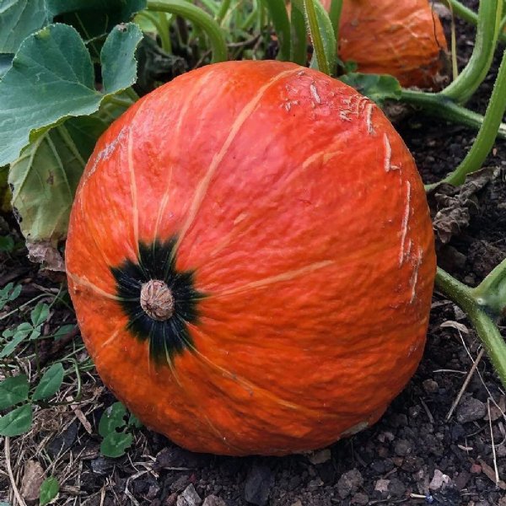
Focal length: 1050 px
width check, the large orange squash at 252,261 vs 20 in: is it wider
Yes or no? No.
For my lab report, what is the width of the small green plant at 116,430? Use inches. 1.0 in.
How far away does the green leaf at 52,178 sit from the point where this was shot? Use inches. 28.4 in.
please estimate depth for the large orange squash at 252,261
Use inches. 21.9 in.
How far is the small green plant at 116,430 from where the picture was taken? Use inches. 26.3 in.
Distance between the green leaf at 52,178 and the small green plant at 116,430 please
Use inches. 7.1 in.
